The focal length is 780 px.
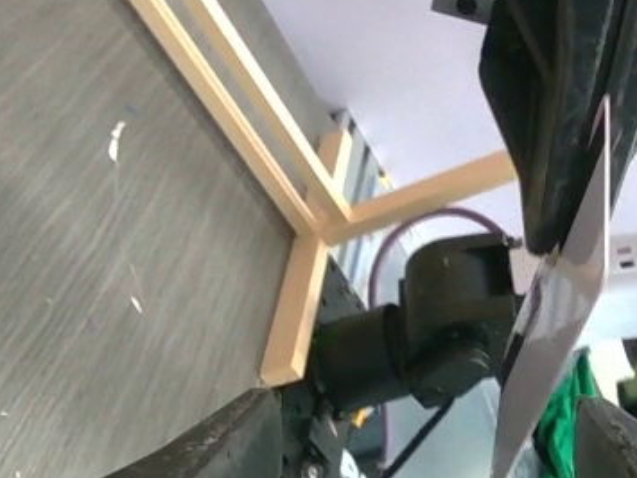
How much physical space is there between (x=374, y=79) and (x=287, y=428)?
1.266 feet

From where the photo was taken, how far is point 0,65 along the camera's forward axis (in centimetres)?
37.4

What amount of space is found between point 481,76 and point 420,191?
31.8 centimetres

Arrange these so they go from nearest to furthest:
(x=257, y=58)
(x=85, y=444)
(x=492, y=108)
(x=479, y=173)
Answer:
(x=492, y=108) < (x=85, y=444) < (x=479, y=173) < (x=257, y=58)

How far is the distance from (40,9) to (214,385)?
20.5 cm

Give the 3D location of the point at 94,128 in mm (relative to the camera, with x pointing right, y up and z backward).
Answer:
(-109, 54, -416)

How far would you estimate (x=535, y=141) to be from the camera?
0.187 metres

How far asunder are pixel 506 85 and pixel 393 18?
20.04 inches

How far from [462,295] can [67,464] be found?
0.741 ft

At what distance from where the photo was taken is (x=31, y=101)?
15.10 inches

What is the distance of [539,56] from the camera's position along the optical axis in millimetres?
183

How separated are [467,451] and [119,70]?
1.559ft

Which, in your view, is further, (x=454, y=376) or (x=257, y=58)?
(x=257, y=58)

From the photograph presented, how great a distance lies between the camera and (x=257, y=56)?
620 millimetres

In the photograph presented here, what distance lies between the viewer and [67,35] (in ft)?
1.390

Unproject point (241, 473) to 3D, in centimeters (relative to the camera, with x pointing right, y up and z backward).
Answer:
(-1.1, -3.5, -11.5)

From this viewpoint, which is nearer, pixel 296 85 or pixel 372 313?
pixel 372 313

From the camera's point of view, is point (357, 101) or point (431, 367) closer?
point (431, 367)

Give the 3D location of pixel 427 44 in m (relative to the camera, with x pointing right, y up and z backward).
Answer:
(0.100, 0.172, -0.702)

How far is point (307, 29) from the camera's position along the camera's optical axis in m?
0.710

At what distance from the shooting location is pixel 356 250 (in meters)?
0.621

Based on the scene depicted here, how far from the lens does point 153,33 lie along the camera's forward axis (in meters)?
0.486

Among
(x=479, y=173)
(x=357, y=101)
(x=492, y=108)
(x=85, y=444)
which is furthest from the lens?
(x=357, y=101)
